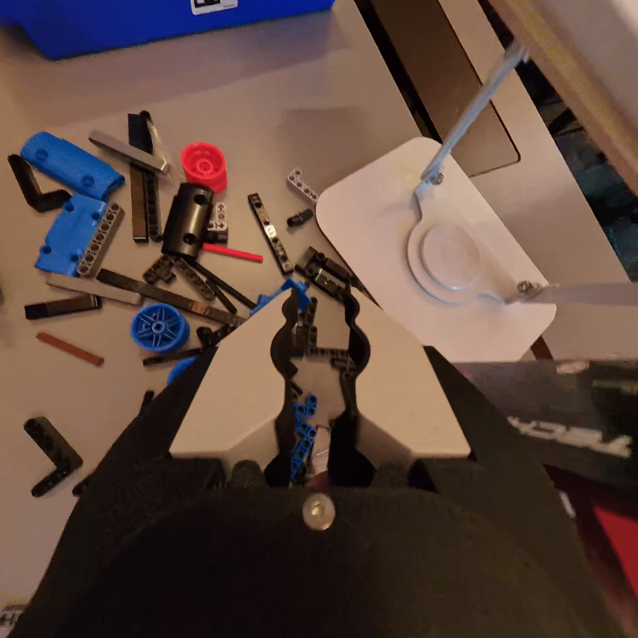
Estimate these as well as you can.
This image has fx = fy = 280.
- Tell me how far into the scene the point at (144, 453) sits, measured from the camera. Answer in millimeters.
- Looks like 62 millimeters.
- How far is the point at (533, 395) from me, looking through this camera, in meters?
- Looks like 0.113 meters.
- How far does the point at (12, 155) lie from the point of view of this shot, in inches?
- That's 7.3 inches.
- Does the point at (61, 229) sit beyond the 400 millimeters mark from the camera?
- nope
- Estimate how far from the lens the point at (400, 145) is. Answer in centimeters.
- That's 27.6 centimeters.
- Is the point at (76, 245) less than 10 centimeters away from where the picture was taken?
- nope
